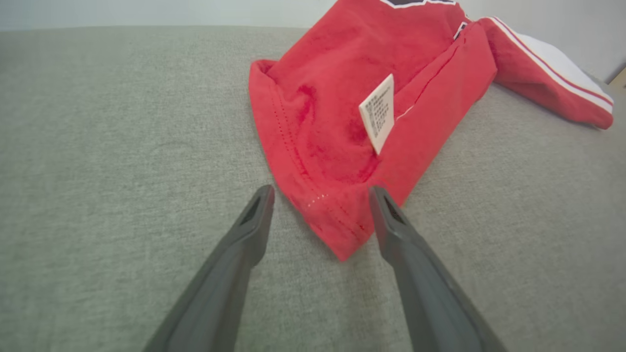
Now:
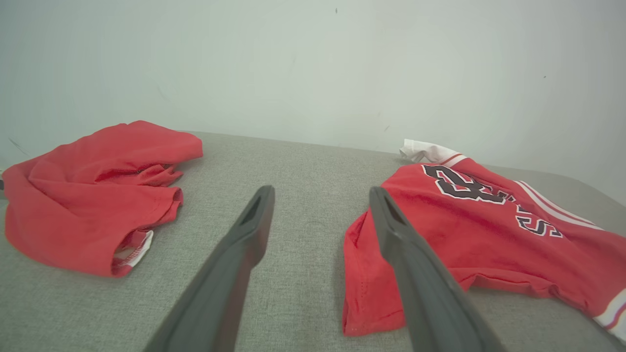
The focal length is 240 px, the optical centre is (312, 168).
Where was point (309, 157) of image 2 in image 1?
[185, 38]
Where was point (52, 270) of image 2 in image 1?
out of view
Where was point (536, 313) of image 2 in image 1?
[543, 225]
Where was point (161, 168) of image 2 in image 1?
out of view
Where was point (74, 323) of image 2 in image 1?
out of view
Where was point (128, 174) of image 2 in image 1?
out of view
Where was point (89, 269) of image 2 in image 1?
out of view
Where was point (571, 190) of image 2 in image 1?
hidden
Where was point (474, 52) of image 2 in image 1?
out of view
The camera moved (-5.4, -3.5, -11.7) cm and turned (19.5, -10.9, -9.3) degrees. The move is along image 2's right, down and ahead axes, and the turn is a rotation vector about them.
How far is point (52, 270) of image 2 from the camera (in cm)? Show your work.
Match in image 1: out of view, so can't triangulate
Depth by eye ≈ 18.3 cm
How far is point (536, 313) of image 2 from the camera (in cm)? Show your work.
Match in image 1: (543, 225)
Lens distortion: too large to triangulate
Depth by eye ≈ 20.4 cm
